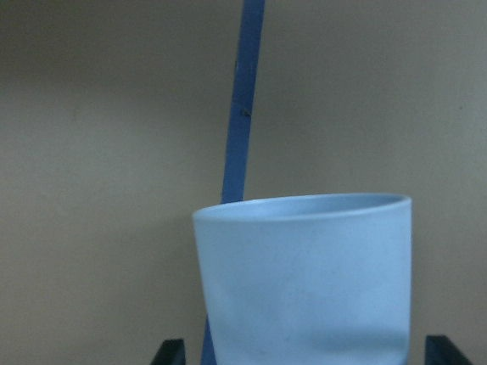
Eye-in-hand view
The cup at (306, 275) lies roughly 5.4 cm from the fingertips.
